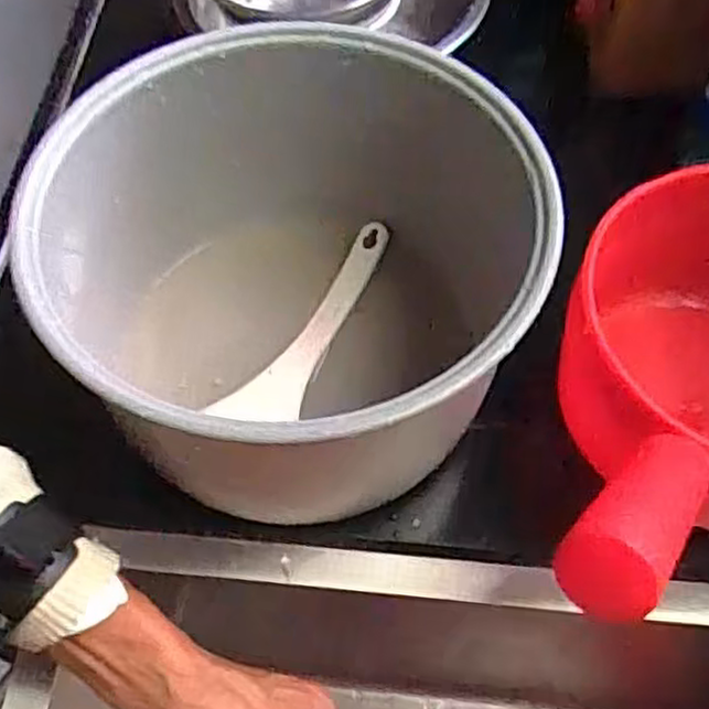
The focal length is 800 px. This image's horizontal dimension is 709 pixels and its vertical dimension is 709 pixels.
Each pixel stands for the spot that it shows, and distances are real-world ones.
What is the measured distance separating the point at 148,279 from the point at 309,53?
0.556ft

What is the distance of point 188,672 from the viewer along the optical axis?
0.33 m

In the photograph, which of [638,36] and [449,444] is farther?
[638,36]

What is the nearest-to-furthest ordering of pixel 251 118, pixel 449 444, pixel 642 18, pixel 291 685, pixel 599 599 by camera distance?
pixel 599 599 < pixel 291 685 < pixel 449 444 < pixel 251 118 < pixel 642 18

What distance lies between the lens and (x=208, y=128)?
1.508 feet

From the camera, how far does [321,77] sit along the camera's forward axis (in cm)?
43.9

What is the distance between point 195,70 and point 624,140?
33.7cm

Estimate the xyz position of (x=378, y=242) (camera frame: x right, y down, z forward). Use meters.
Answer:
(0.013, -0.068, 0.506)

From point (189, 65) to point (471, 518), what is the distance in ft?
1.03

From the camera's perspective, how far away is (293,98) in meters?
0.45

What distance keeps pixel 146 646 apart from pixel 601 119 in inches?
20.06

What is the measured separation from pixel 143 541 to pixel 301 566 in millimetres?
85

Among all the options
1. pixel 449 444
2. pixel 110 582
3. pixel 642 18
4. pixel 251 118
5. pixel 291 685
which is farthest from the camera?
pixel 642 18

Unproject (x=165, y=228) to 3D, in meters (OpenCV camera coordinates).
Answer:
(-0.117, -0.076, 0.492)

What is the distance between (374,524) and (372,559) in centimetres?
2.0

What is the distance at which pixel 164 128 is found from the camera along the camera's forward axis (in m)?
0.45

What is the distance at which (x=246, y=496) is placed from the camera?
39.7 cm

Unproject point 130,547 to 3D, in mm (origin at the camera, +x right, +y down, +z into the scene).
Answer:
(-119, 103, 409)

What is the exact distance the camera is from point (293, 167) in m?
0.48

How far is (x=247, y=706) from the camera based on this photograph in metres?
0.34

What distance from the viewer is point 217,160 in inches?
18.77

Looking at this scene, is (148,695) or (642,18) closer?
(148,695)

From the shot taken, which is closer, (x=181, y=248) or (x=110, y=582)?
(x=110, y=582)
